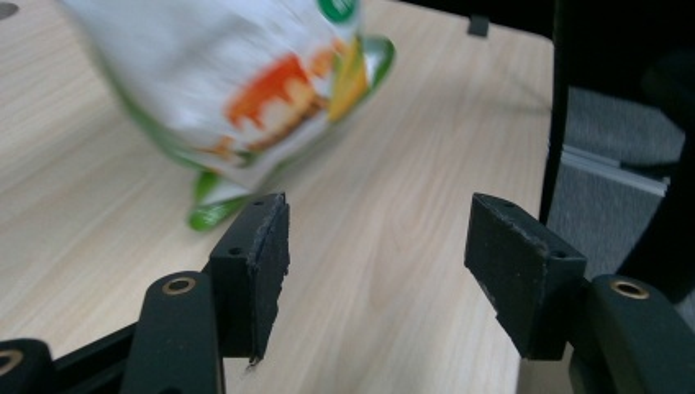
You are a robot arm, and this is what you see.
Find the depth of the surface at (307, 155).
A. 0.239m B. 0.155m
A
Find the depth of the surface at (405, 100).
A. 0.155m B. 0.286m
B
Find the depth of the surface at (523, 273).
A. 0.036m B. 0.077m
B
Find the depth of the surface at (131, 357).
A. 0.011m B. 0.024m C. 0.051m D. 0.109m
C
